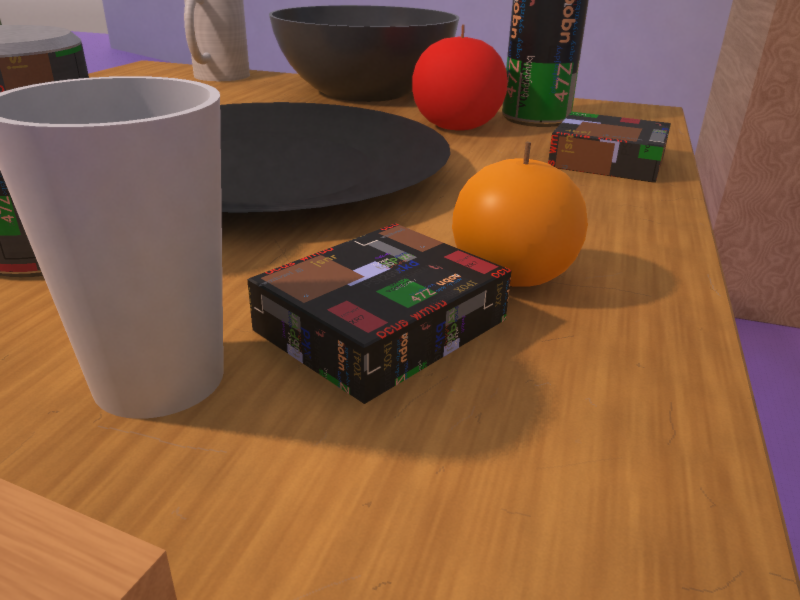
the mug at pixel <217, 39> distance to camera:
29.0 in.
camera range to the box at pixel <609, 146>:
18.8 in.
more distant: the bowl at pixel <359, 49> or the cup at pixel <125, 229>:
The bowl.
the box at pixel <609, 146> → the bowl at pixel <359, 49> length:
10.3 in.
distance between the mug at pixel <217, 39> and the cup at pixel <125, 229>:
24.4 in.
distance camera to the spot at <426, 134>:
20.1 in.
the spot at <94, 362> range from camera:
8.8 in.
